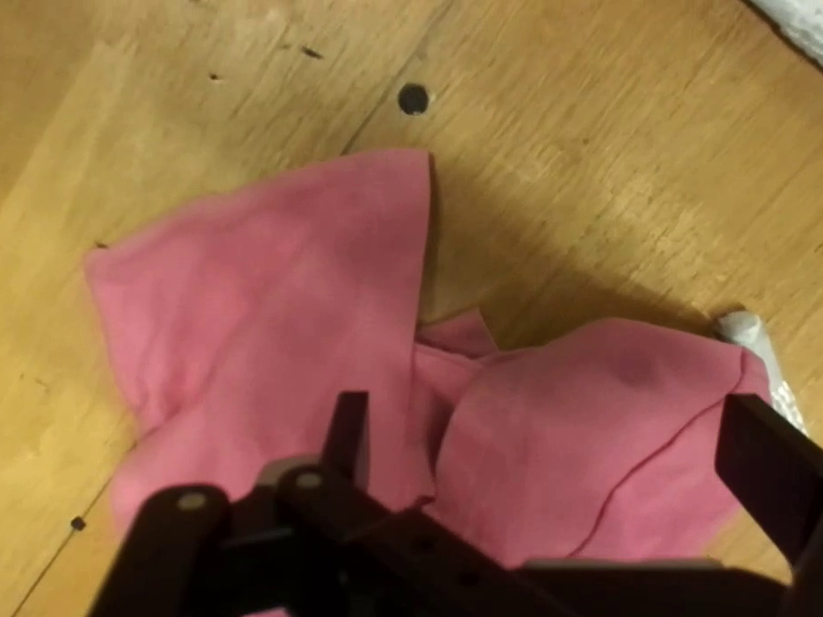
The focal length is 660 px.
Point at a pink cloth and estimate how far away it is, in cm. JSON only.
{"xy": [552, 438], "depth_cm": 19.5}
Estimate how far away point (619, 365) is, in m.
0.20
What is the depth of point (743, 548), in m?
0.27
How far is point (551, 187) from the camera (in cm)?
21.7
